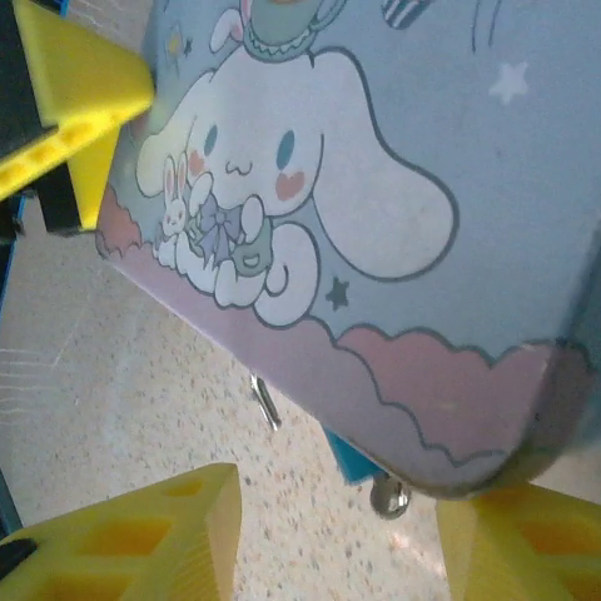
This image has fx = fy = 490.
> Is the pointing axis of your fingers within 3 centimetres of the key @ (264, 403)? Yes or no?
no
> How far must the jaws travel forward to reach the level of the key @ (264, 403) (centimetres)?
That'd be 10.4 centimetres.
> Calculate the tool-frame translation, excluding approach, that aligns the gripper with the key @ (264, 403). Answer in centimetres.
You'd move 3.1 centimetres left and 6.1 centimetres down.
